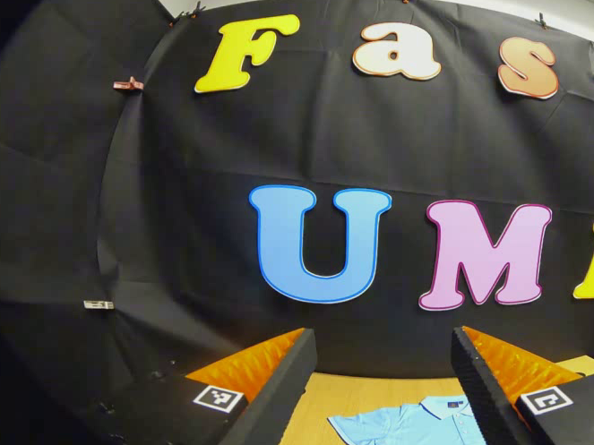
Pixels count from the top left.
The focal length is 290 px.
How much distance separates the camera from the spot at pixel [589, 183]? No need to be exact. 495 mm
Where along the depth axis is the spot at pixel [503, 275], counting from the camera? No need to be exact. 588 mm
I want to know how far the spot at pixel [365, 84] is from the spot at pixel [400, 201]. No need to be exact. 356 mm
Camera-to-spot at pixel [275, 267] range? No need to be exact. 709 mm
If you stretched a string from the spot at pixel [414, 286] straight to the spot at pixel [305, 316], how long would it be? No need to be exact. 292 mm
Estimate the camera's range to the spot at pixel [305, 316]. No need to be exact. 721 mm
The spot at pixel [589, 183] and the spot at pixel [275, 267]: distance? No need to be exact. 921 mm
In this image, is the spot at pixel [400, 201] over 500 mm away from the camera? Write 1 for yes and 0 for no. 1
